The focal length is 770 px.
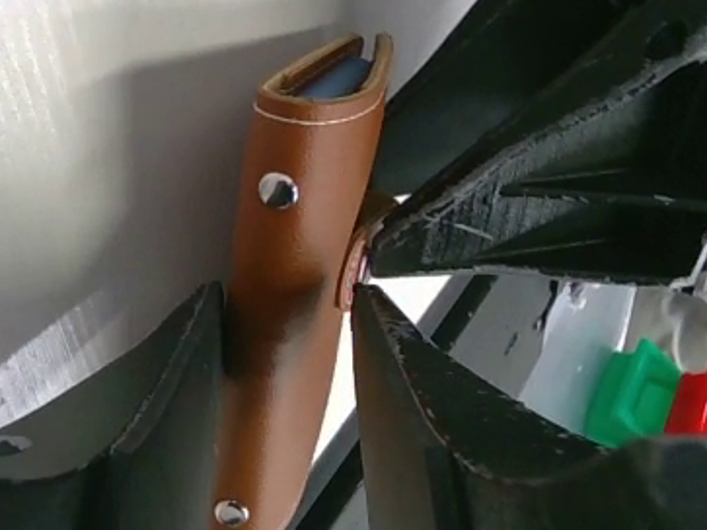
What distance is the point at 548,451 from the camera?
0.073m

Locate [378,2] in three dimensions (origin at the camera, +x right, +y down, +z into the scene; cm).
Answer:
(0.7, -6.8, 19.4)

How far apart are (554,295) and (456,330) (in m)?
0.165

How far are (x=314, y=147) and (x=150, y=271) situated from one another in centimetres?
4.3

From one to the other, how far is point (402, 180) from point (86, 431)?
0.135 metres

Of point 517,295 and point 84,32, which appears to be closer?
point 84,32

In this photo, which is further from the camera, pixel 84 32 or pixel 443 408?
pixel 84 32

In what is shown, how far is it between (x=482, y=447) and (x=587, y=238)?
0.126 m

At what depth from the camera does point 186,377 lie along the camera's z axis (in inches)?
3.96

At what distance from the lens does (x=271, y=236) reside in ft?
0.441

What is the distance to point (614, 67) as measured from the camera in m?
0.157

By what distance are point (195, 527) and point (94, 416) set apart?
0.041 m

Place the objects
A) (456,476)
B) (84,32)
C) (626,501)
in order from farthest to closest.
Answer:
(84,32) > (456,476) > (626,501)

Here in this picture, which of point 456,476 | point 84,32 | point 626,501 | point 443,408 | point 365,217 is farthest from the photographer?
point 365,217

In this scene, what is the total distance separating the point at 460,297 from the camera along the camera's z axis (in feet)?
1.120

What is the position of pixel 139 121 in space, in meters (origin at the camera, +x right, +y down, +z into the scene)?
(-0.038, -0.025, 0.131)

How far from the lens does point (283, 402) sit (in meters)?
0.150

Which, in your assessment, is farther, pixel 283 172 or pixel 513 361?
pixel 513 361

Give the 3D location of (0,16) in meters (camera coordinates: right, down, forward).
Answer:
(-0.049, -0.034, 0.100)

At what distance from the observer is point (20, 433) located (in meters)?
0.076

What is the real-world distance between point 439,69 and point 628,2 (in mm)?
50

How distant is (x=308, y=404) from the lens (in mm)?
157

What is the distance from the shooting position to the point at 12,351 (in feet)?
0.398
